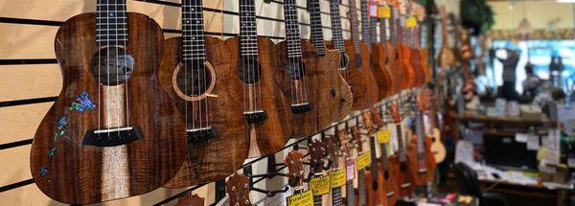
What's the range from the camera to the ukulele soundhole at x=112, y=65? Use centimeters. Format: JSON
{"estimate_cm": 83.3}
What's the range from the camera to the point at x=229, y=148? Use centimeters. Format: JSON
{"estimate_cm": 96.7}
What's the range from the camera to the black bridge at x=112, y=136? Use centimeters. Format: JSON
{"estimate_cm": 82.0}
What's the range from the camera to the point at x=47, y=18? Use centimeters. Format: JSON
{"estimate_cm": 90.5}
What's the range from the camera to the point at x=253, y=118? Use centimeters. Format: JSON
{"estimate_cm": 106.6}
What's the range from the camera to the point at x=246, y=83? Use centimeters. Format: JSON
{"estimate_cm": 105.9}
